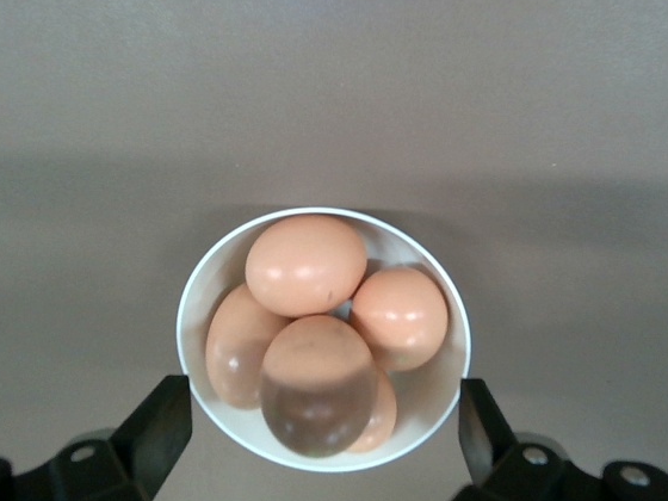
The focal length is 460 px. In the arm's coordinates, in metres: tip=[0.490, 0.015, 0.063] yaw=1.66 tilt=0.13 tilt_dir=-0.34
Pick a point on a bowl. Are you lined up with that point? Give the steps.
Bowl: at (430, 388)
Going straight down, the gripper lands at: (329, 388)
Gap right in the picture ≈ 0.040 m
Gap up in the picture ≈ -0.023 m
Picture right, in the arm's axes = (cos(yaw), sin(yaw)) = (cos(1.66), sin(1.66)) = (-0.089, 0.996)
Picture up, in the arm's axes = (-sin(yaw), cos(yaw)) = (-0.996, -0.089)
Move = gap right * picture right + gap up * picture up = 0.040 * (-0.089, 0.996) + (-0.023) * (-0.996, -0.089) = (0.019, 0.042) m
Goal = tip + move = (0.490, 0.015) + (0.019, 0.042) = (0.509, 0.057) m
Distance to move = sqrt(0.019^2 + 0.042^2) = 0.046 m
Lined up (within 0.02 m)? 0.046 >= 0.02, so no
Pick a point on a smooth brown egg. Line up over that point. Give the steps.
Smooth brown egg: at (317, 367)
Going straight down, the gripper lands at: (329, 388)
Gap right in the picture ≈ -0.004 m
Gap up in the picture ≈ 0.008 m
Picture right, in the arm's axes = (cos(yaw), sin(yaw)) = (cos(1.66), sin(1.66)) = (-0.089, 0.996)
Picture up, in the arm's axes = (-sin(yaw), cos(yaw)) = (-0.996, -0.089)
Move = gap right * picture right + gap up * picture up = -0.004 * (-0.089, 0.996) + 0.008 * (-0.996, -0.089) = (-0.008, -0.005) m
Goal = tip + move = (0.490, 0.015) + (-0.008, -0.005) = (0.482, 0.010) m
Distance to move = sqrt((-0.008)^2 + (-0.005)^2) = 0.009 m
Already lined up (within 0.02 m)? 0.009 < 0.02, so yes
